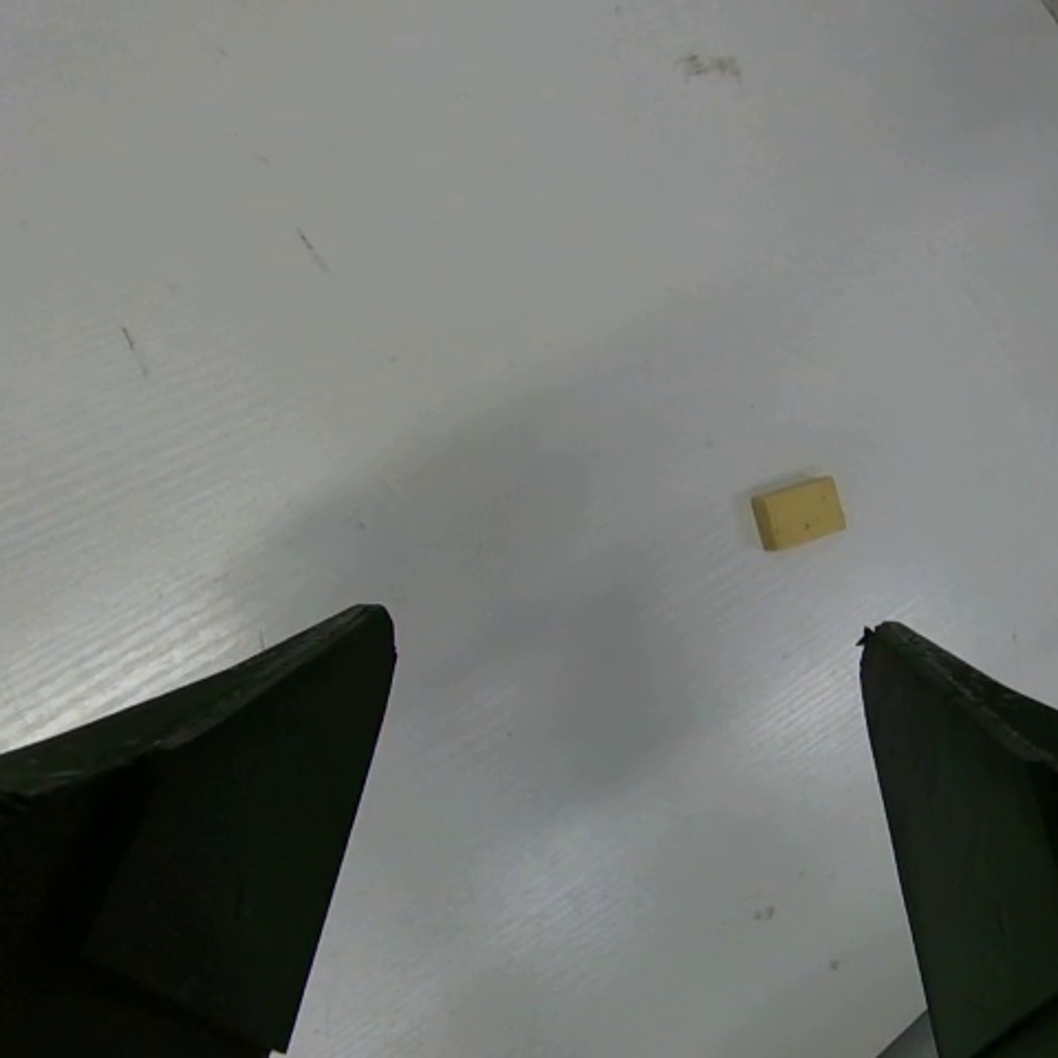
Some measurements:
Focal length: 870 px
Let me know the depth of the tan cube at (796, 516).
0.337 m

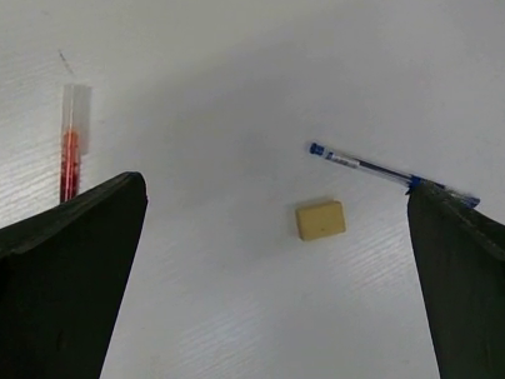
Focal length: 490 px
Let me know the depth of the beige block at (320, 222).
0.347 m

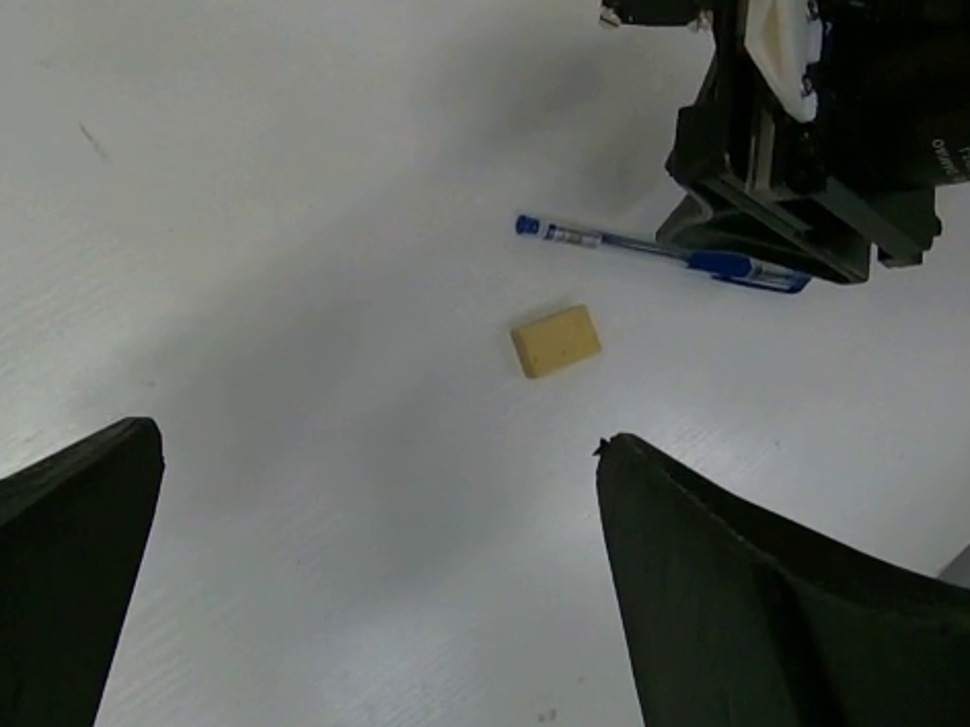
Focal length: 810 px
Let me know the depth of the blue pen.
0.367 m

